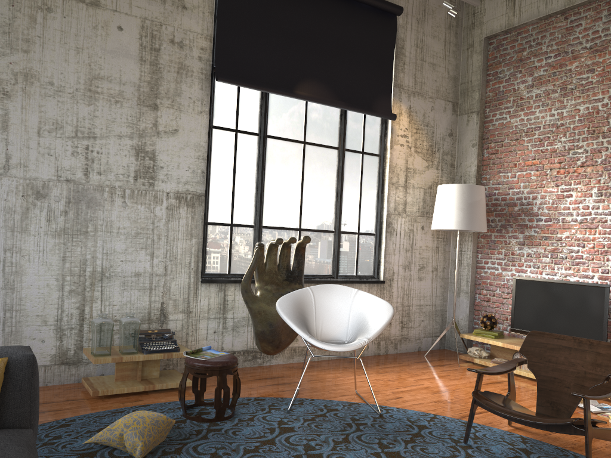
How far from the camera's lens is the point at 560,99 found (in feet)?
20.9

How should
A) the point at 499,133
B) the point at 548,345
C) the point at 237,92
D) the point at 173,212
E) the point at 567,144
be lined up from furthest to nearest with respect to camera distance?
the point at 499,133 → the point at 567,144 → the point at 237,92 → the point at 173,212 → the point at 548,345

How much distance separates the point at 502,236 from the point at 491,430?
3.39 metres

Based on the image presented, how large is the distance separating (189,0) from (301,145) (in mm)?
1951

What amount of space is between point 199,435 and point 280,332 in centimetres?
172

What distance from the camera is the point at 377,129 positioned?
6907 mm

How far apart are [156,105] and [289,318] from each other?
252cm

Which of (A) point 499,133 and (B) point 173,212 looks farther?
(A) point 499,133

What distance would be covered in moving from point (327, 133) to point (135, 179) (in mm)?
2454

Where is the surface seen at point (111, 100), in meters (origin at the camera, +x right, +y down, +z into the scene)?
(-1.84, -1.38, 5.00)

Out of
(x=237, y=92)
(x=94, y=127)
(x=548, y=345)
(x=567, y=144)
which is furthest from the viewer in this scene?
(x=567, y=144)

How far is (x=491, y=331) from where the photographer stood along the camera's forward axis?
21.6 ft

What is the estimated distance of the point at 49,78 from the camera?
186 inches

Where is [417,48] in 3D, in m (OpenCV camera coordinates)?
(1.50, -2.65, 7.09)

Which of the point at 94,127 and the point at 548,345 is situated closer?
the point at 548,345

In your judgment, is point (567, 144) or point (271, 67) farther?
point (567, 144)

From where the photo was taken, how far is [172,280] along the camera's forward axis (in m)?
5.38

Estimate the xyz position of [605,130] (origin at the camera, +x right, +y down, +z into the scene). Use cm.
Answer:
(335, -129, 590)

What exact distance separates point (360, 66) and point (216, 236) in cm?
280

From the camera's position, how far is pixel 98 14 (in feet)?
16.1

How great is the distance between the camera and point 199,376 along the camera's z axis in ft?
13.3

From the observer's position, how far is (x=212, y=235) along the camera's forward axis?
5.71 metres

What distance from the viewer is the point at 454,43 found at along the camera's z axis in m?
7.47
